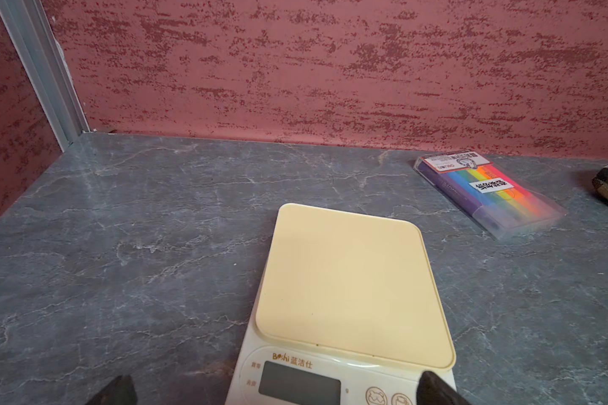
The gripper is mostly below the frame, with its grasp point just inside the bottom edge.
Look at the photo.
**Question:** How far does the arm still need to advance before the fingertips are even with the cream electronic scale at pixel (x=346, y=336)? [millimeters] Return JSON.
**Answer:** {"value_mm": 68}

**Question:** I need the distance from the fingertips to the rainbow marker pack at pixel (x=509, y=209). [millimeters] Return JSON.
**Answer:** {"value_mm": 340}

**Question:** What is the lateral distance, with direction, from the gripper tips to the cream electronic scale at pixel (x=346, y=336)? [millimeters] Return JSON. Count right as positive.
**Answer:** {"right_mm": 45}

